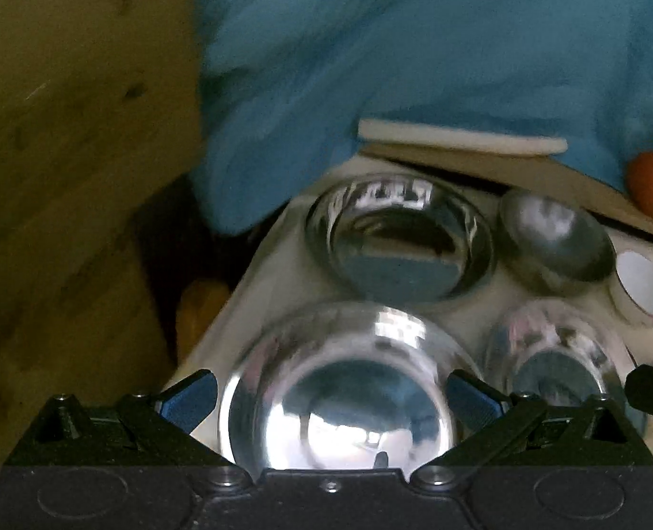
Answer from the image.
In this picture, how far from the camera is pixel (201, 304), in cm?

23.3 centimetres

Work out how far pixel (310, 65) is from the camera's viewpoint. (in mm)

181 millimetres

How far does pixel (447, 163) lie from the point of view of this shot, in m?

0.312 metres

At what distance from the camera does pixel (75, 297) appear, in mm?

149 millimetres

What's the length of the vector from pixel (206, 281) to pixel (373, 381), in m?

0.131 metres

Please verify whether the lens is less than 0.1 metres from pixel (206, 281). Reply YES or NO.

NO

